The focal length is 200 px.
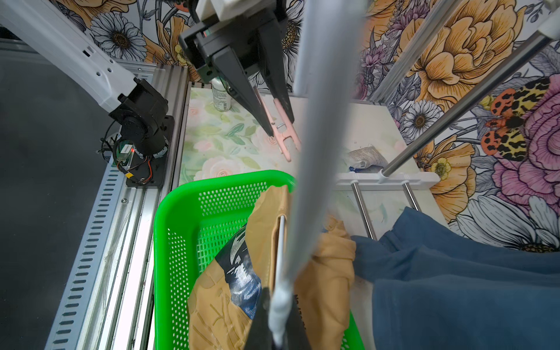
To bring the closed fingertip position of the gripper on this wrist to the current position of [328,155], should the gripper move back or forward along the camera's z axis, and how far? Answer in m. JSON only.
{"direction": "back", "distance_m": 0.050}

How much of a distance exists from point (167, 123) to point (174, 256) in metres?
0.330

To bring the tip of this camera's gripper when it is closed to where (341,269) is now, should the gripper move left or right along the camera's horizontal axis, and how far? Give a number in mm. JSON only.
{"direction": "right", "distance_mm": 102}

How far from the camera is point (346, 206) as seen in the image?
50.7cm

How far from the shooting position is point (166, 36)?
0.541m

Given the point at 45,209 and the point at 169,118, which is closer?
the point at 45,209

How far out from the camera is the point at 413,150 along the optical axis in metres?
0.423

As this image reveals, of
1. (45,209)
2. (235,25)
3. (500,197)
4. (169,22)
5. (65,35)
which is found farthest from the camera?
(169,22)

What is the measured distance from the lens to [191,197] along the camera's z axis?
1.150ft

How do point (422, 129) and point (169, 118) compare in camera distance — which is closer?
point (169, 118)

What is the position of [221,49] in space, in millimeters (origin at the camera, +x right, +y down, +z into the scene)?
(-47, -110, 172)

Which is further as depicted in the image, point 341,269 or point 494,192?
point 494,192

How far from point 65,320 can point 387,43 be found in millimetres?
984

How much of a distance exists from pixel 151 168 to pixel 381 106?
2.581 ft

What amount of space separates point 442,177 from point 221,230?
2.098ft

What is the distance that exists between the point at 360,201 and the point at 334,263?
23.9cm

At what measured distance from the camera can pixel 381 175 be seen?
1.677ft

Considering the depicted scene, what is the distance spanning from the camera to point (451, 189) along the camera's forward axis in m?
0.556

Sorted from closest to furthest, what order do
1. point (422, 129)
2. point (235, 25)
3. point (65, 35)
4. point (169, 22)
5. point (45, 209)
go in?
1. point (235, 25)
2. point (65, 35)
3. point (45, 209)
4. point (169, 22)
5. point (422, 129)

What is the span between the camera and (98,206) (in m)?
0.384

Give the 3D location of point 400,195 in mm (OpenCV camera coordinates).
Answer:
(360, 33, 561)

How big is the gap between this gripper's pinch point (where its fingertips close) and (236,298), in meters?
0.221

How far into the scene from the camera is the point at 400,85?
719mm

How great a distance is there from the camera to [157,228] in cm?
30.3

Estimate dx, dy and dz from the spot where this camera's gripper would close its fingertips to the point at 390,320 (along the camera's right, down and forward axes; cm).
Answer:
(8.2, 4.1, 4.5)

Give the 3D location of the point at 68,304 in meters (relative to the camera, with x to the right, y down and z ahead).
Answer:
(-0.330, 0.181, 0.311)

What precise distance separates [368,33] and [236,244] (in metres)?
0.682
